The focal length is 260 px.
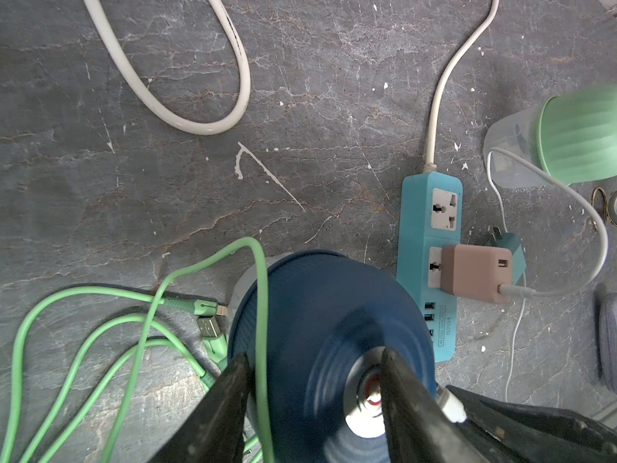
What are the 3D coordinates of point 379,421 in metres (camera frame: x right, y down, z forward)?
(0.024, 0.060, 0.090)

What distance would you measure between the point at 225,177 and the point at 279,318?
0.399 feet

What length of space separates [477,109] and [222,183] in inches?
12.08

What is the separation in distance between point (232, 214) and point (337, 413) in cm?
13.5

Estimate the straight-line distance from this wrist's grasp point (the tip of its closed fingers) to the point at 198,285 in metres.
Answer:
0.110

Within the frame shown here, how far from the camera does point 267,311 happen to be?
87 millimetres

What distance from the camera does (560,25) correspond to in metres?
0.394

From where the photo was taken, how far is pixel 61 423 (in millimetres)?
148

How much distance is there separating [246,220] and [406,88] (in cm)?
20.1

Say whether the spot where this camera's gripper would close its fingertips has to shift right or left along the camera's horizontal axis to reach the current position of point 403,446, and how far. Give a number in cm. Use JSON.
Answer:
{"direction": "right", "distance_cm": 2.1}

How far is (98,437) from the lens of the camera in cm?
15.5

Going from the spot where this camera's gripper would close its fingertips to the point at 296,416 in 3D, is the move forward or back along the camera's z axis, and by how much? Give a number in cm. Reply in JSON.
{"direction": "back", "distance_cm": 1.8}

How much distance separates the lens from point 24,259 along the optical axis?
0.140 metres

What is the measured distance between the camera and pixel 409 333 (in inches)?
3.91

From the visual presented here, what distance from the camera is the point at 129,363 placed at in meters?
0.161

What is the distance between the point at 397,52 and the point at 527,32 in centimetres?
27.0

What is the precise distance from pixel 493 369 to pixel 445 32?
1.219ft

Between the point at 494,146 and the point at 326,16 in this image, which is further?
the point at 494,146

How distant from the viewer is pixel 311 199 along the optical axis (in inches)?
8.23

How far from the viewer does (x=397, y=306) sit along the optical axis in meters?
0.099

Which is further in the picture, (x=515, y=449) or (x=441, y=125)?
(x=441, y=125)

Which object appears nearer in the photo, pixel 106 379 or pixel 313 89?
pixel 106 379

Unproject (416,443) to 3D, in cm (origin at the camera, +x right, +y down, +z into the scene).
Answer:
(2.4, 4.4, 5.9)

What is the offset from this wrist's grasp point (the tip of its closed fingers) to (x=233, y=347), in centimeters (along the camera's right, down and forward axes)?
(-3.3, -0.3, 1.1)

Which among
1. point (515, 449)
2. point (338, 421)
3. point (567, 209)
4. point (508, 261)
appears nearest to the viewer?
point (338, 421)

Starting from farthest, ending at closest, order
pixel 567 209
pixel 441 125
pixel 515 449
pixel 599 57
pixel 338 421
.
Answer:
pixel 599 57 > pixel 567 209 > pixel 441 125 > pixel 515 449 > pixel 338 421

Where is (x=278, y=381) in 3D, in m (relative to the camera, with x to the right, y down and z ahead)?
(-0.009, 0.043, 0.082)
